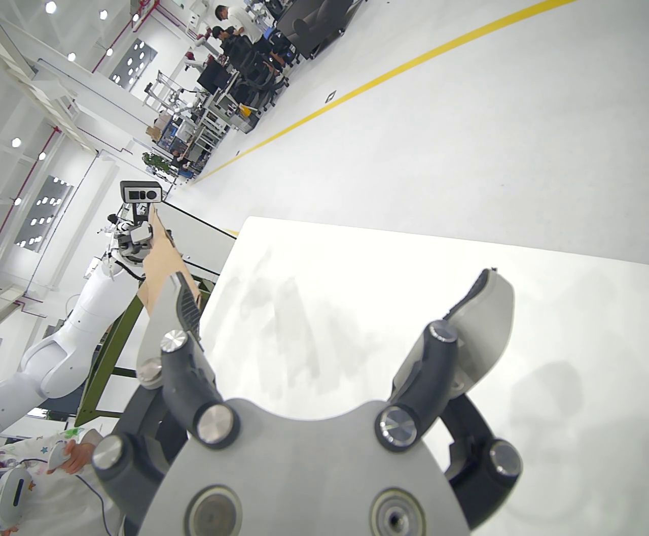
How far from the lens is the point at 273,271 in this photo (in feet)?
1.91

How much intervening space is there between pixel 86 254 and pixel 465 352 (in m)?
6.68

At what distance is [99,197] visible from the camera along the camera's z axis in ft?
16.49

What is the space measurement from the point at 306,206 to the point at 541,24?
1.63 meters

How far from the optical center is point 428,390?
65 mm

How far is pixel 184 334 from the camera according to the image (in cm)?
8.1

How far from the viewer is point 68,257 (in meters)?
4.59

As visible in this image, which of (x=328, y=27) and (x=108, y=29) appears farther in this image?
(x=108, y=29)

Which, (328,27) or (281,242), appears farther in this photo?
(328,27)

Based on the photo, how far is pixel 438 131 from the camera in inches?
48.49

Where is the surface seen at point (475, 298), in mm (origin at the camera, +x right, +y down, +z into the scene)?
(54, 16, 82)

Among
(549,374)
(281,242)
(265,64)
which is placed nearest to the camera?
(549,374)

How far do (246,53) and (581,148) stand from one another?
4140 mm

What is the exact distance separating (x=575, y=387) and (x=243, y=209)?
9.296 feet

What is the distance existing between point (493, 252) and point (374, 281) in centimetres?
15.2

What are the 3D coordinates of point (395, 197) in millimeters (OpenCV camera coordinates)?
(387, -283, 1260)

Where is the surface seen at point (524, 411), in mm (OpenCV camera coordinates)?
(170, 134, 186)

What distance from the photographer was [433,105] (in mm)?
1340

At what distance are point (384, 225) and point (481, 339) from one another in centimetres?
120.6

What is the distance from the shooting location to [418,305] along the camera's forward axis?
0.29 meters

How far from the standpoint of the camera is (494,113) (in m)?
1.03

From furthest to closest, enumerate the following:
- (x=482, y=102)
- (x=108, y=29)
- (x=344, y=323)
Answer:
(x=108, y=29) > (x=482, y=102) > (x=344, y=323)

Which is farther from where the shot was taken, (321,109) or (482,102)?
(321,109)
